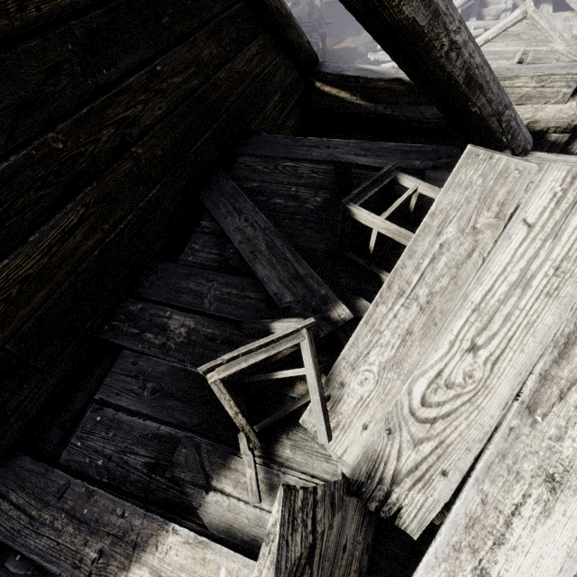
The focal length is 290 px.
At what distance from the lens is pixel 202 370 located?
4.60 feet

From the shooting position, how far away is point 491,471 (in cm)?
115

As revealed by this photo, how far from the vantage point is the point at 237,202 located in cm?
276

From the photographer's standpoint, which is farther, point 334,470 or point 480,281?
point 334,470

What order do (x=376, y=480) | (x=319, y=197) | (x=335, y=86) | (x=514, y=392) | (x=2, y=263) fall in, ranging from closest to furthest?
1. (x=514, y=392)
2. (x=376, y=480)
3. (x=2, y=263)
4. (x=319, y=197)
5. (x=335, y=86)

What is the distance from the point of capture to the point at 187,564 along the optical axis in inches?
56.7

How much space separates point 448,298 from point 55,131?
2.42 metres

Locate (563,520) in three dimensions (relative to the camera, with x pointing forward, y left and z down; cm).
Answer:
(103, -98, 83)

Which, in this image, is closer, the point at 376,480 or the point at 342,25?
the point at 376,480

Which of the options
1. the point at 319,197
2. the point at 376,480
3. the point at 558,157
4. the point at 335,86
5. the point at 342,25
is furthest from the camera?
the point at 342,25

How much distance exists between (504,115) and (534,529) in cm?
313

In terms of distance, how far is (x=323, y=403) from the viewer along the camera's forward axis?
4.84 ft

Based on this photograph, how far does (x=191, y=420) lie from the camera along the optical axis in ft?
6.12

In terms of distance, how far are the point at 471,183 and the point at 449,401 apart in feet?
3.81

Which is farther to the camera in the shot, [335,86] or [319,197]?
[335,86]

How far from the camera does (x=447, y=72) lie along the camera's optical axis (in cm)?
221

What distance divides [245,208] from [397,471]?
228cm

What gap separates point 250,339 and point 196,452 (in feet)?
2.51

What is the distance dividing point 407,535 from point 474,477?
580 mm

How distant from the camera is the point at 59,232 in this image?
184 centimetres

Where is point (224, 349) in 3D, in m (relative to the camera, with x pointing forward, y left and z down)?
(2.08, 0.46, 0.44)

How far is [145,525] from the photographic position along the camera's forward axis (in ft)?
5.09

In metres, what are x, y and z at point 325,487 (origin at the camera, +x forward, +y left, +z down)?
(1.18, -0.15, 0.81)
